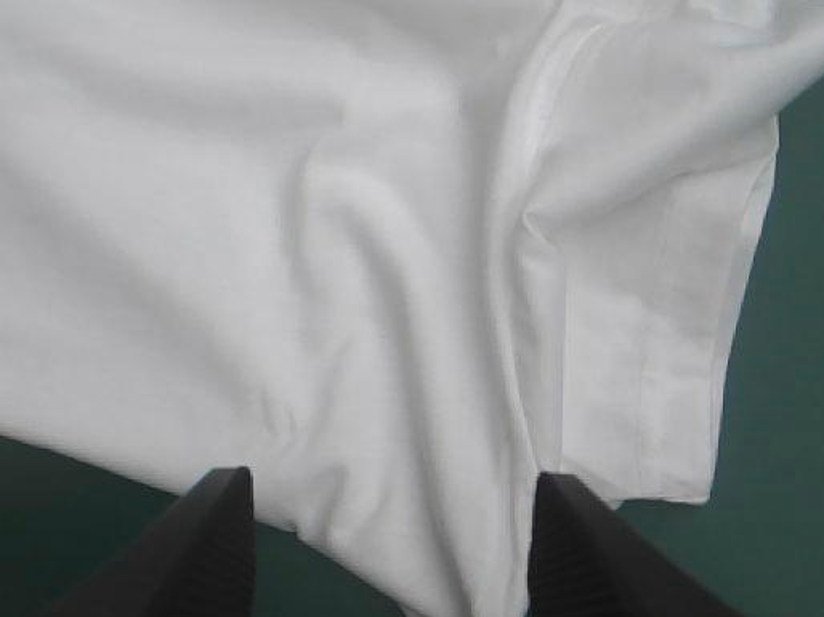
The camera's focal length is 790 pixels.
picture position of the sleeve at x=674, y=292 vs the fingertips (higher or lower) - Higher
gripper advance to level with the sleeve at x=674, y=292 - 16 cm
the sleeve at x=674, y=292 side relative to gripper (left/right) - Right
